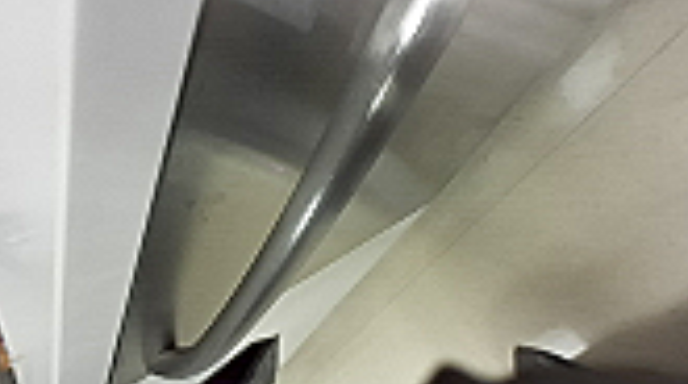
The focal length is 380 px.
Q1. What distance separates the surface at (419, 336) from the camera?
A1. 1.122 m.

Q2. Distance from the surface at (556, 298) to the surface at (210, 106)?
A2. 0.920 m.

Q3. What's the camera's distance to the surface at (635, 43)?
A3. 0.686 m.

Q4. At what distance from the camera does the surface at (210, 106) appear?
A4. 0.170 m.

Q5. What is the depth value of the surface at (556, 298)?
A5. 0.858 m.

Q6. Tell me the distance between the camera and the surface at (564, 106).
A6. 0.773 m.

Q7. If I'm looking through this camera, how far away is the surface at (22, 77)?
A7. 0.139 m.

